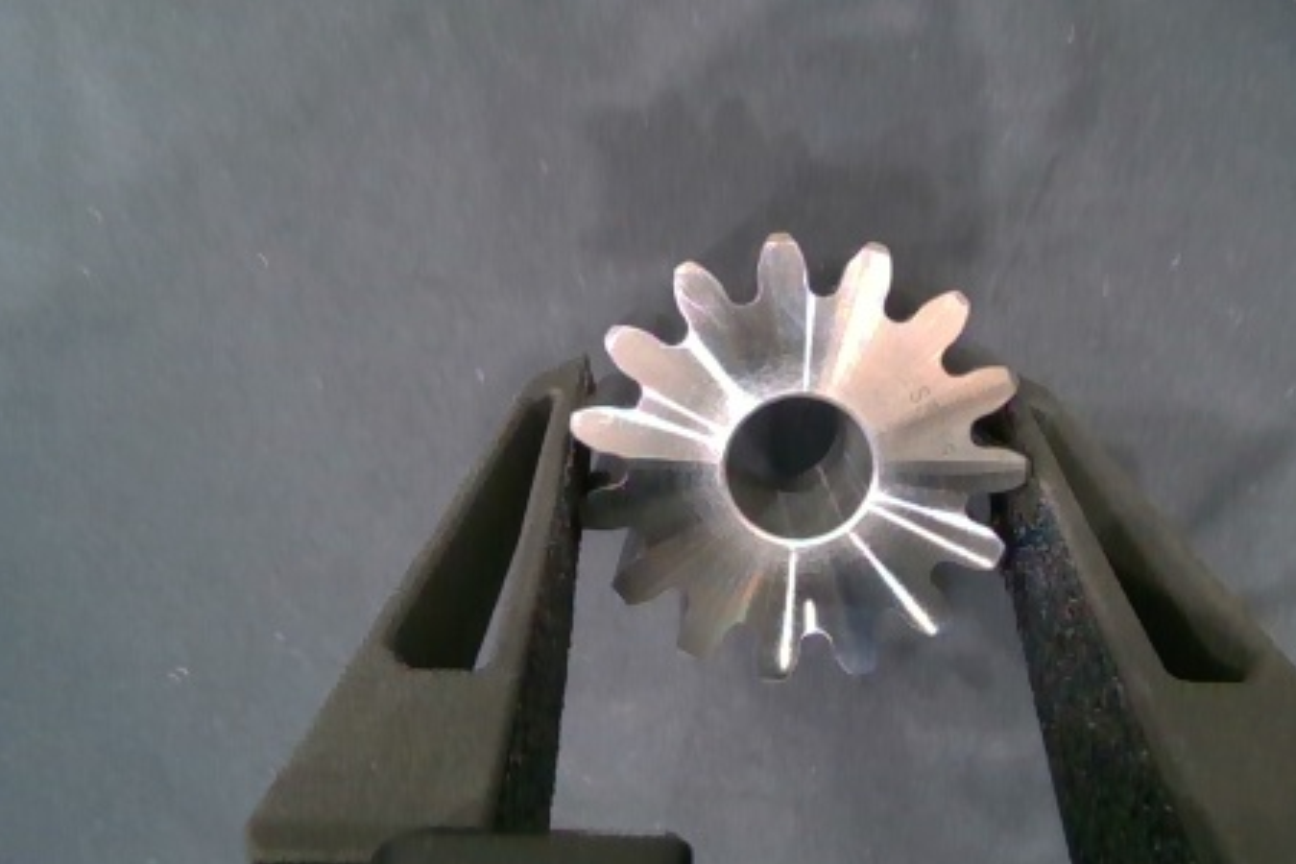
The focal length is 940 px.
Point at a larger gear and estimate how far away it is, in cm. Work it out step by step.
Position in the image: (856, 482)
Opposite edges: (772, 241), (826, 638)
Span in the image = sqrt((826 - 772)**2 + (638 - 241)**2) = 401 px
Physical span ~ 4.8 cm
Distance from the camera = focal length * physical span / span in the image = 940 * 4.8 / 401 = 11.3 cm
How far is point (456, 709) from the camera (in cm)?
7.2
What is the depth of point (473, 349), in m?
0.156
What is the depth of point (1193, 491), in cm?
16.0
